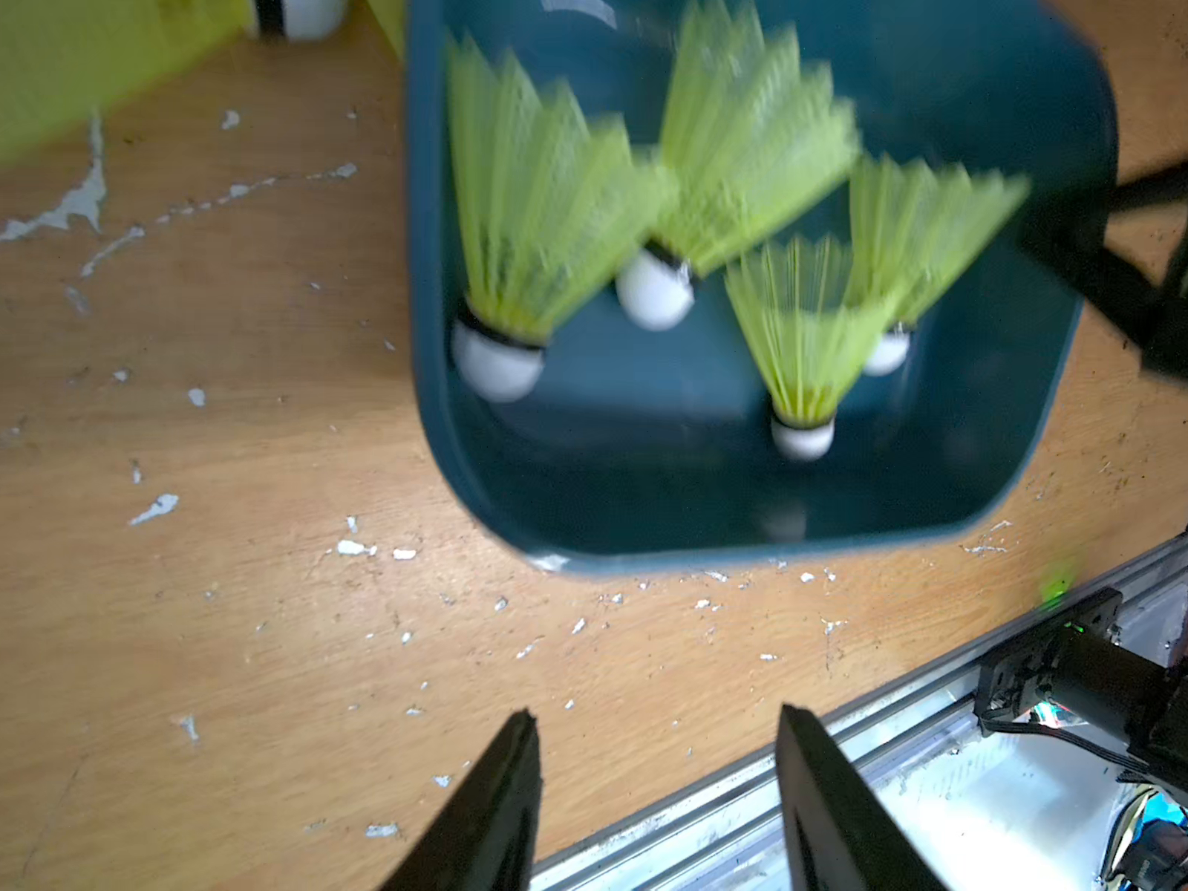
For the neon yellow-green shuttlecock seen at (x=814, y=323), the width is 2.0 in.
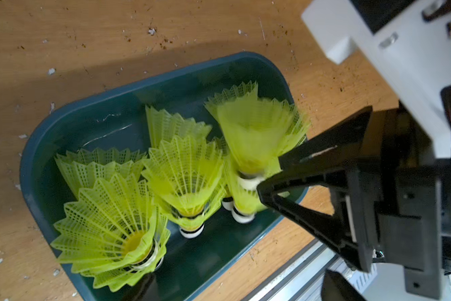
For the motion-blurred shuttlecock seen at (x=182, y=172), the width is 2.4 in.
